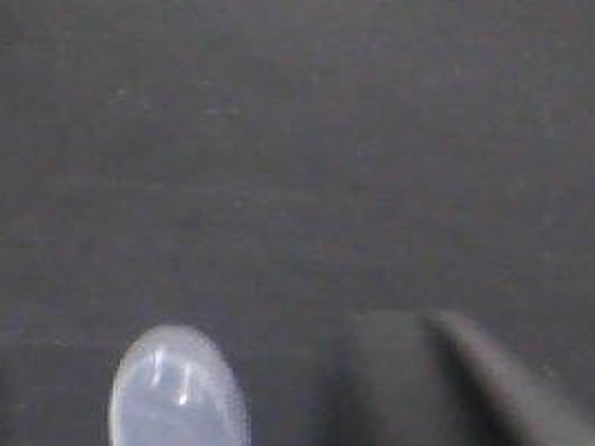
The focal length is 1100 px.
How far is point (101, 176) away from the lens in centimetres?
35.2

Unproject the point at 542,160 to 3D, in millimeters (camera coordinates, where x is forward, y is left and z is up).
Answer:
(364, -78, 21)

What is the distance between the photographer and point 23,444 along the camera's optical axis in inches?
11.05

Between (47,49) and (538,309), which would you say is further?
(47,49)

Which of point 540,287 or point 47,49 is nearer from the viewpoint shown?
point 540,287

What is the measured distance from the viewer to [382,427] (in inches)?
3.75

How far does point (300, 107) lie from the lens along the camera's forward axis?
1.246ft

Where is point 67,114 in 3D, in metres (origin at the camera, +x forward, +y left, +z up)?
(0.374, 0.080, 0.037)

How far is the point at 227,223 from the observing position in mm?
339

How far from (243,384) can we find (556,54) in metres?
0.18

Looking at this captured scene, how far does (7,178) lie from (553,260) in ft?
0.56

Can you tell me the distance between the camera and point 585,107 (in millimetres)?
384

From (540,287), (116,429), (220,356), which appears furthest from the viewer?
(540,287)

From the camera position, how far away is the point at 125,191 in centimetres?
34.8

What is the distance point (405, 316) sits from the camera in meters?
0.32

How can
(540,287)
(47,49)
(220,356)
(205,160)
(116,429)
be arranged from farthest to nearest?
(47,49) → (205,160) → (540,287) → (220,356) → (116,429)

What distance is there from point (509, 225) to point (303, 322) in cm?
7.4

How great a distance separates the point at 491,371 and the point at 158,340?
0.696 feet

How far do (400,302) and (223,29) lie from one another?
14.4cm

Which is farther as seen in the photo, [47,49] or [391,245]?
[47,49]

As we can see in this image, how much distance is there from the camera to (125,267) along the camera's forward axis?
0.32 metres

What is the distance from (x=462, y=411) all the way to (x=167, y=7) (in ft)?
1.14

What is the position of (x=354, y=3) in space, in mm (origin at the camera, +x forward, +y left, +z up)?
(426, -22, 86)
